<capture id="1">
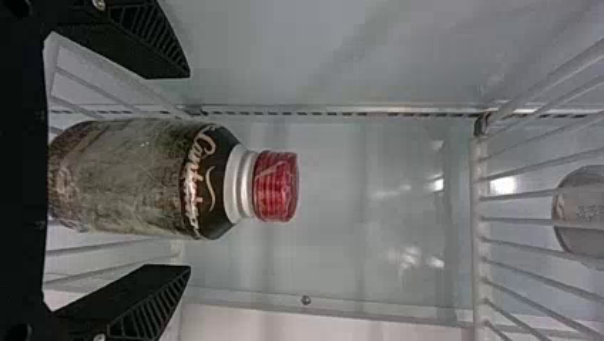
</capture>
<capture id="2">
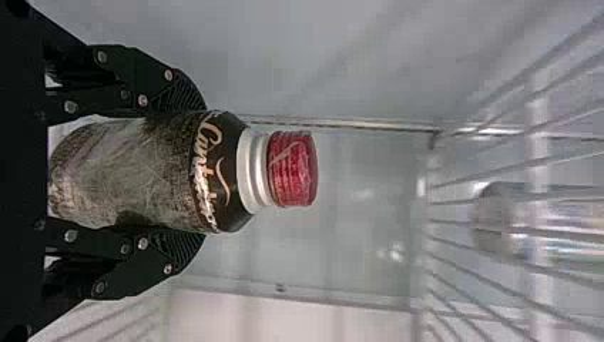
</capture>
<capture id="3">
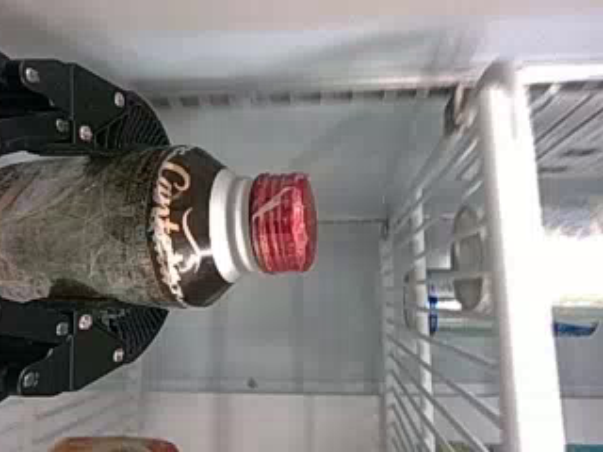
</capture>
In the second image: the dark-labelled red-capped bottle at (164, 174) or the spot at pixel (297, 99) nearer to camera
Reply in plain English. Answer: The dark-labelled red-capped bottle at (164, 174).
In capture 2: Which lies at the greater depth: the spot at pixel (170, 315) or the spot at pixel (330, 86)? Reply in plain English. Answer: The spot at pixel (170, 315), by depth.
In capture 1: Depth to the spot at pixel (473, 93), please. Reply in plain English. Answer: Approximately 23.7 cm.
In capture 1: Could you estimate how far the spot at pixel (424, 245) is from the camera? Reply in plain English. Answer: It's about 29.3 cm away.
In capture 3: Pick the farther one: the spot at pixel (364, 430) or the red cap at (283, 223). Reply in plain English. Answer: My answer is the spot at pixel (364, 430).
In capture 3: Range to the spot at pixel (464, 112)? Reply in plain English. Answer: The depth is 16.9 cm.
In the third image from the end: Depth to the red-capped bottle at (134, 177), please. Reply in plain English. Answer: Approximately 14.7 cm.
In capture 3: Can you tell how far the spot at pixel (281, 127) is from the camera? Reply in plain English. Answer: Maybe 21.8 cm.
